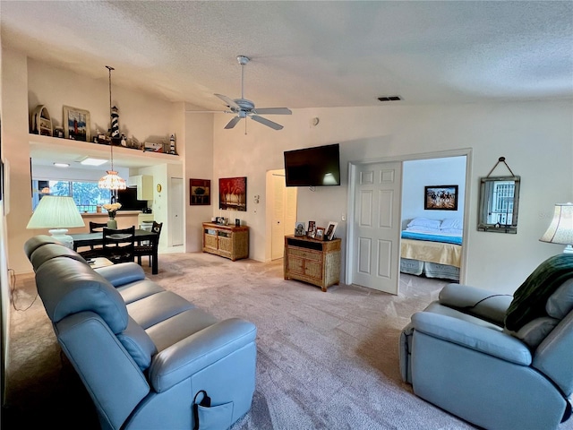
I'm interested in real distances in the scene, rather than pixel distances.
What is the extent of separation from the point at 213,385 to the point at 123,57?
4.13 meters

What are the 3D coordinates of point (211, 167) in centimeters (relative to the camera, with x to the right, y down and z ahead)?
(-196, -123, 691)

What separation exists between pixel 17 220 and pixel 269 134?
470cm

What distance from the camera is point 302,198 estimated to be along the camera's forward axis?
16.1 ft

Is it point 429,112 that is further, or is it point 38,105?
point 38,105

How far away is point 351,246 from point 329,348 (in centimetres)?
213

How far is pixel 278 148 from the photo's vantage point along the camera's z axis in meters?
5.29

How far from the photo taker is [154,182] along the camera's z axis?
285 inches

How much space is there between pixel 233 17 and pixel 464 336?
272 centimetres

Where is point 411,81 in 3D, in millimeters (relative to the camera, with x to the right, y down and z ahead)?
(1248, -1337, 2633)

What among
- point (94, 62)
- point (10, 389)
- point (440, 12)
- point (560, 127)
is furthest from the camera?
point (94, 62)

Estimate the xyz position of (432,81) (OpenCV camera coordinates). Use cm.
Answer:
(144, -130, 259)

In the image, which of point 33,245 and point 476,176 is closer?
point 33,245

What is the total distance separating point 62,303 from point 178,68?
3.30 meters

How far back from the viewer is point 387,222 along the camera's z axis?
400 centimetres

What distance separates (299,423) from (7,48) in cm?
654

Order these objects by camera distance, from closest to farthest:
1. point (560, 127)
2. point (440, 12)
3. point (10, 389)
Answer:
1. point (440, 12)
2. point (10, 389)
3. point (560, 127)

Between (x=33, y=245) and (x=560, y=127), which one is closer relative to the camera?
(x=33, y=245)

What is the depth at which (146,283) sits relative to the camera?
2635 millimetres

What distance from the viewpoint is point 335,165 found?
13.4 ft

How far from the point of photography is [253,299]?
3629mm

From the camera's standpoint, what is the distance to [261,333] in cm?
270

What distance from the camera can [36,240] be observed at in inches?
83.7
